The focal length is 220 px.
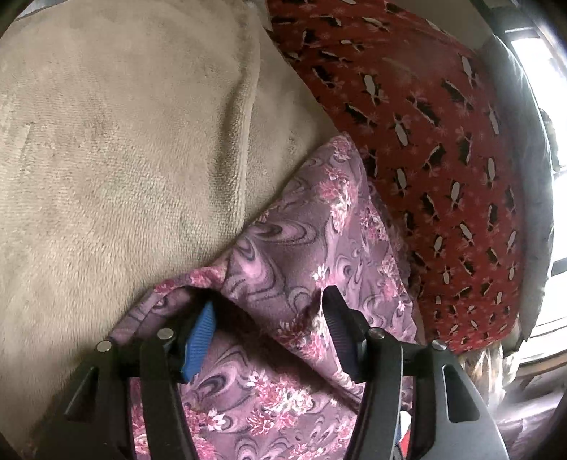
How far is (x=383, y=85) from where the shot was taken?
23.7 centimetres

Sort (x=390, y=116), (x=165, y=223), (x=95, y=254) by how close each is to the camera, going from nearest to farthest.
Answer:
(x=95, y=254) < (x=165, y=223) < (x=390, y=116)

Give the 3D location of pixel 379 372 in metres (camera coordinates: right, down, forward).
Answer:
(0.031, 0.045, 0.055)

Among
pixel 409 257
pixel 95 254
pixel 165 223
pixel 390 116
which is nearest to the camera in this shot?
pixel 95 254

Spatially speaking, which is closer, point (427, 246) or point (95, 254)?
point (95, 254)

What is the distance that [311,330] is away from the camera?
10.5 cm

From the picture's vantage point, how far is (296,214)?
132mm

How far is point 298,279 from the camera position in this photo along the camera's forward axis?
0.11 m

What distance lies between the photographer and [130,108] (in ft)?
0.30

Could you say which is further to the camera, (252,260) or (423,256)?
(423,256)

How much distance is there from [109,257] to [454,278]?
18.59 inches

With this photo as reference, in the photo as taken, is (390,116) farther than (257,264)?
Yes

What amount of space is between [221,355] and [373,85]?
0.34 m

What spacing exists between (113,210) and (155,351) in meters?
0.07

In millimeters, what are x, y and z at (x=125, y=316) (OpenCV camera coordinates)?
(-71, 39, 76)

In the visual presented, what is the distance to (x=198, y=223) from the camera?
0.372 ft

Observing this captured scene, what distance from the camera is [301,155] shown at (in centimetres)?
19.3

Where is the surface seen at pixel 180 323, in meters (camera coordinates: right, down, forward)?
(-0.041, 0.037, 0.075)

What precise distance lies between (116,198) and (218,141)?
0.07m

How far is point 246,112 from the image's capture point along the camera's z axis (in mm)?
147

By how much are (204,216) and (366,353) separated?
10.2cm

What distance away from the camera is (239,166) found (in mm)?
131

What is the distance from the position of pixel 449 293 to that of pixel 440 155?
0.902 ft
